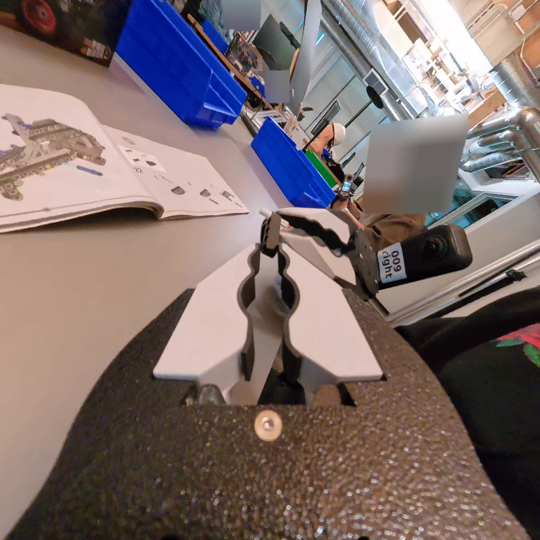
farther from viewpoint the grey table at column 87, row 292 vs the open instruction booklet at column 102, row 163 ... open instruction booklet
farther from viewpoint the surface at column 390, row 64 vs the surface at column 433, row 15 ... surface at column 390, row 64
farther from viewpoint the surface at column 323, row 123 vs the surface at column 15, row 454 ... surface at column 323, row 123
farther from viewpoint the surface at column 81, row 202 vs the surface at column 268, row 121 ... surface at column 268, row 121
lens-to-surface at column 499, row 538 distance (inches) ... 1.5
